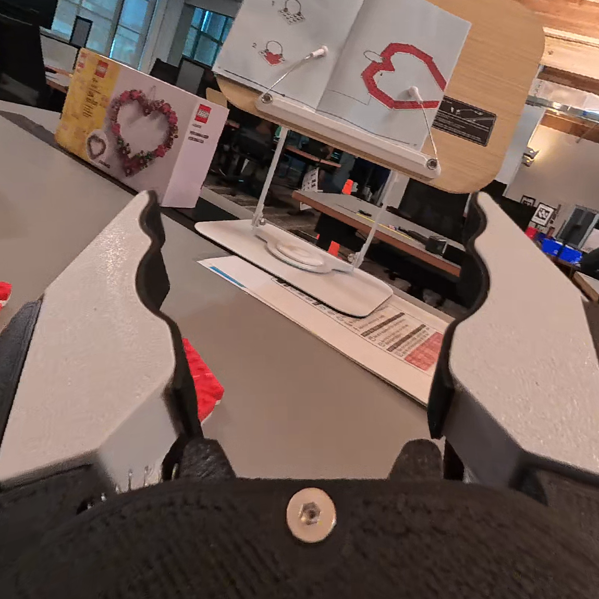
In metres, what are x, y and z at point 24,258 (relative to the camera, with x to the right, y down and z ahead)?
(-0.190, -0.033, 0.299)

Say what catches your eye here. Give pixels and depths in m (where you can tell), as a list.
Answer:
- red plate (202, 384)
- wooden stand (497, 102): 0.430 m

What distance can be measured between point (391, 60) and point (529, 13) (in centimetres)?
17.4

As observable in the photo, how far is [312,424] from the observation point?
25.9cm

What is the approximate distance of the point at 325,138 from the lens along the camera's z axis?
441 mm

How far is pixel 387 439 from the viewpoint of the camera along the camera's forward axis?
272mm

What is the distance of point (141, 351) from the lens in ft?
0.262

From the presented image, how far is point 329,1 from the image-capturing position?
42.1 cm

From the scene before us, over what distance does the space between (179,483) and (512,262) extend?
80 millimetres

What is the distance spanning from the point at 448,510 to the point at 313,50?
19.04 inches

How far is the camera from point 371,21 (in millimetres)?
418

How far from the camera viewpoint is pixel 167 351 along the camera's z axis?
0.261 feet

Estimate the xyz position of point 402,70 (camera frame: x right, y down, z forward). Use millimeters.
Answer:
(116, -258, 426)

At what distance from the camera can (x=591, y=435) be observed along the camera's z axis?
0.065m

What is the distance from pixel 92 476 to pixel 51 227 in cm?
35.2
